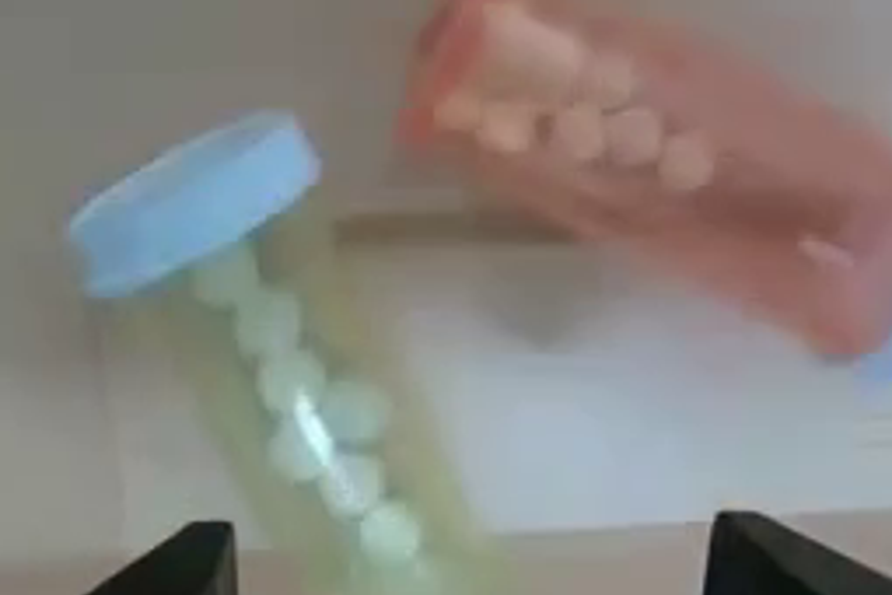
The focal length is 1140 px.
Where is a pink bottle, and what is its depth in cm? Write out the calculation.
Position in the image: (610, 120)
Endpoints: (665, 265), (760, 66)
Size in the image = √((760 − 665)² + (265 − 66)²) = 221 px
Actual size ≈ 2.6 cm
Distance = focal length × actual size ÷ size in the image = 1140 × 2.6 ÷ 221 = 13.4 cm
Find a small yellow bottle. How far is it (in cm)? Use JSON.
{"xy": [204, 232], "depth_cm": 11.0}
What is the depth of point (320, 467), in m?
0.14
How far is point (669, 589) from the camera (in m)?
0.15
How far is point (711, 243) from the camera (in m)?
0.12
